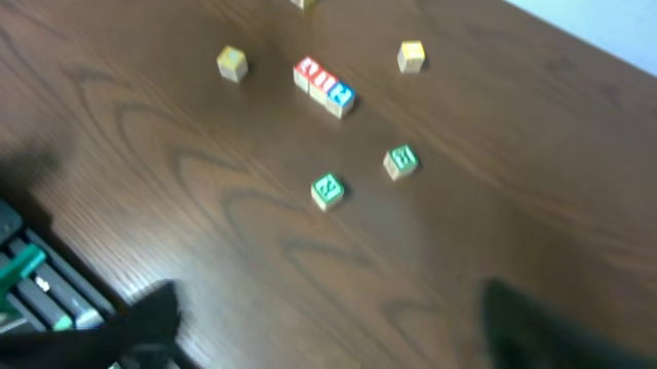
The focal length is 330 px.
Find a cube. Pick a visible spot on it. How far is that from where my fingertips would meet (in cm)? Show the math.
Where the fingertips would meet: pixel (324, 305), depth ~ 9.5 cm
Cube: pixel (400, 160), depth ~ 41.5 cm
Forward = object depth - fingertip depth = 41.5 - 9.5 = 32.0 cm
Right of the fingertips ~ 9.4 cm
Down from the fingertips ~ -6.3 cm
Distance = sqrt(forward**2 + right**2 + down**2) = sqrt(32.0**2 + 9.4**2 + (-6.3)**2) = 33.9 cm
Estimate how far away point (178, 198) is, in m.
0.414
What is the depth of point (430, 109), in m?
0.484
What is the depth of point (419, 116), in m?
0.477
